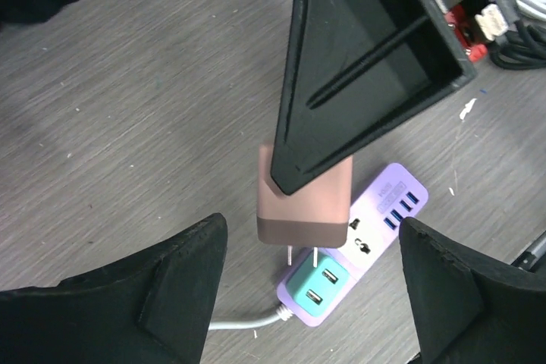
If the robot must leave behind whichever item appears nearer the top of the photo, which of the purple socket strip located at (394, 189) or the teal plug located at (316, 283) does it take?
the teal plug
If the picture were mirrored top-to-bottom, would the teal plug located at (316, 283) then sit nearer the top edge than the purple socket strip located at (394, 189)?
yes
